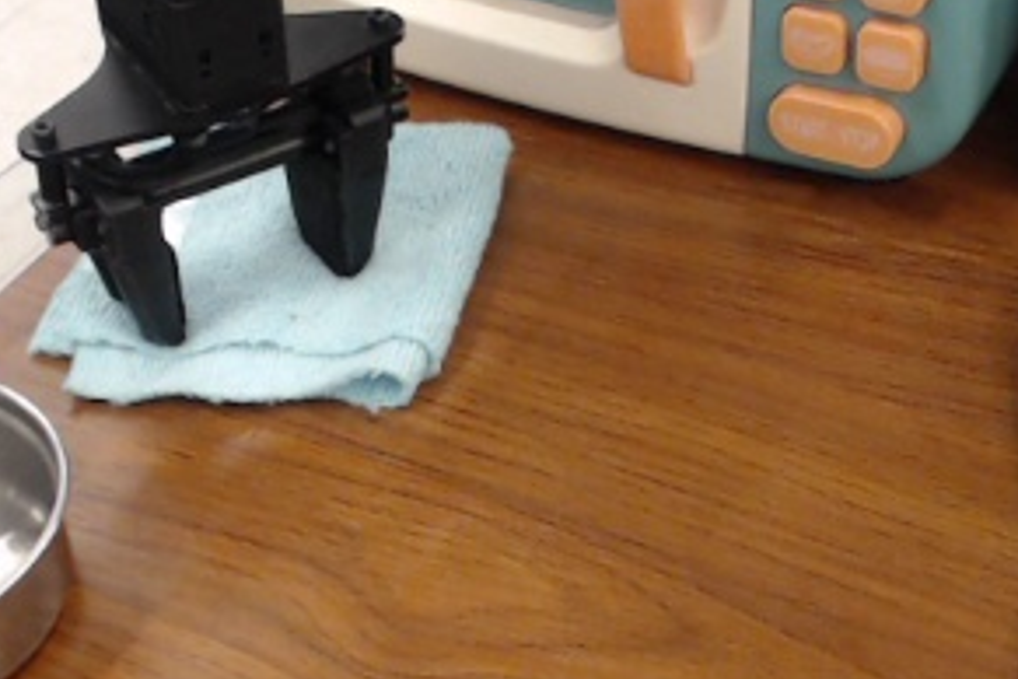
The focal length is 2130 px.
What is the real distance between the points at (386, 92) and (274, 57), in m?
0.045
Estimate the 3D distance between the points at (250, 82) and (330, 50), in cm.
2.7
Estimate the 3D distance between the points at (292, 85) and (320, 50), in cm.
1.4
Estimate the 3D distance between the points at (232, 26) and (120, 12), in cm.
3.3
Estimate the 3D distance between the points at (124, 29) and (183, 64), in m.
0.028
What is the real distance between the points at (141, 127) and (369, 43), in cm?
6.5
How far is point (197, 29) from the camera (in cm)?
49.4
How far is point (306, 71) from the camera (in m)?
0.525
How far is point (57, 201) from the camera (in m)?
0.511
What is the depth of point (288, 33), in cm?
53.5
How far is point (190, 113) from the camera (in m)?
0.509
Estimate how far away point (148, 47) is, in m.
0.507
